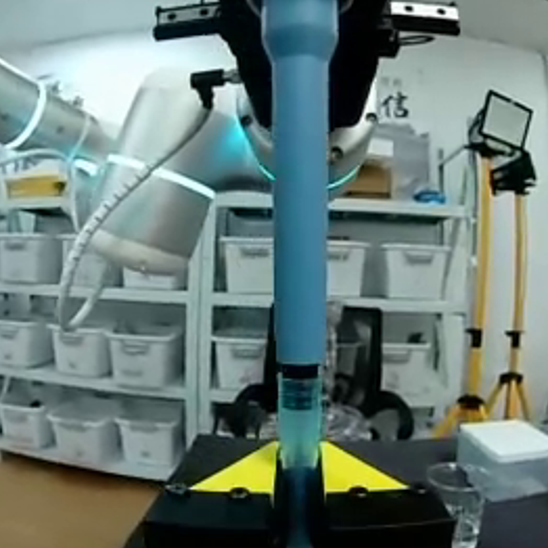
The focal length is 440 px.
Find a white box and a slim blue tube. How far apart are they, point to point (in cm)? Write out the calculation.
White box: pixel (415, 266), depth ~ 182.4 cm
Slim blue tube: pixel (300, 5), depth ~ 7.1 cm
Difference in the image plane ~ 48.3 cm
Depth difference = 182.4 - 7.1 = 175.3 cm
Distance = sqrt(difference in the image plane**2 + depth difference**2) = sqrt(48.3**2 + 175.3**2) = 181.8 cm
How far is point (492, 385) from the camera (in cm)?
228.5
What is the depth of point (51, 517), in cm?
143.1
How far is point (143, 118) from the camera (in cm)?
32.3
